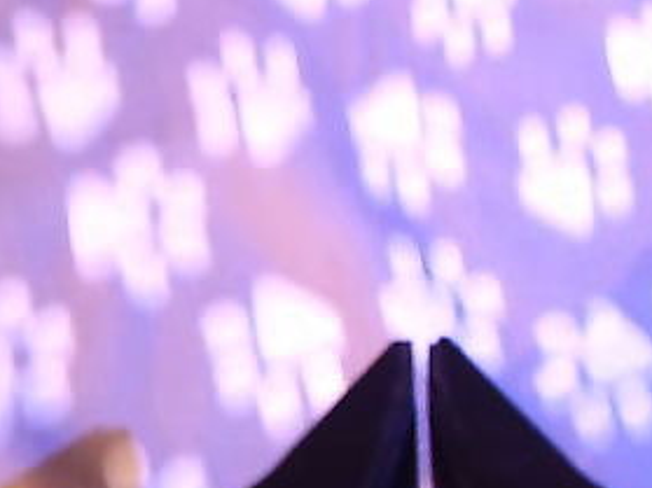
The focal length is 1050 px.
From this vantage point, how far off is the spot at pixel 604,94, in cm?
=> 27 cm
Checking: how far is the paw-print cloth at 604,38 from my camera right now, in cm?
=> 28 cm
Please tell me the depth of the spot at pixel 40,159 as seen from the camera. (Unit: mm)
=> 246 mm
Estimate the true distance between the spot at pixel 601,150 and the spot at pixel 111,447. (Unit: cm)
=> 14 cm
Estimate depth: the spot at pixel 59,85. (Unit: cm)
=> 25 cm
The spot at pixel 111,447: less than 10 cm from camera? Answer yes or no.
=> No
